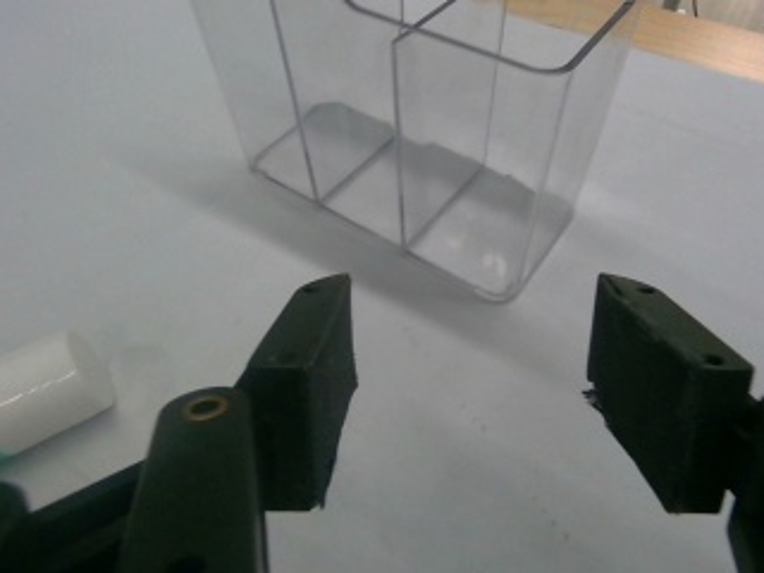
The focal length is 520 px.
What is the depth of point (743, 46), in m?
0.317
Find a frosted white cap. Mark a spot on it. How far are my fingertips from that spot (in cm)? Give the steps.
Where the fingertips would meet: pixel (467, 316), depth ≈ 11.2 cm
Frosted white cap: pixel (32, 392), depth ≈ 13.4 cm
Ahead = object depth − fingertip depth = 13.4 − 11.2 = 2.2 cm
Right of the fingertips ≈ -11.1 cm
Down from the fingertips ≈ 2.1 cm
Total distance = √(ahead² + right² + down²) = √(2.2² + (-11.1)² + 2.1²) = 11.5 cm
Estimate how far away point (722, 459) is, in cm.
7.2
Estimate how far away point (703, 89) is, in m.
0.256
